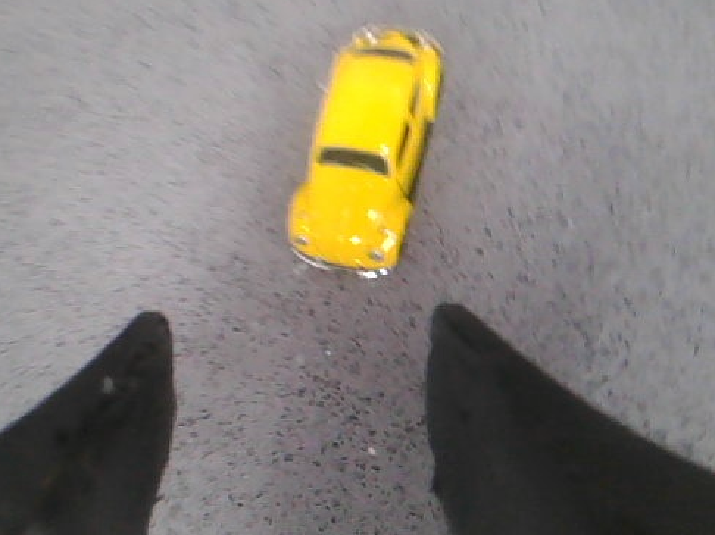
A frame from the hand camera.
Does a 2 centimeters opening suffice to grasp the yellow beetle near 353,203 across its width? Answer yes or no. No
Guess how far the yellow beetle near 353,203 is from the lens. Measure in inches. 11.3 inches
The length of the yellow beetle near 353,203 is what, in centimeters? 10.4 centimeters
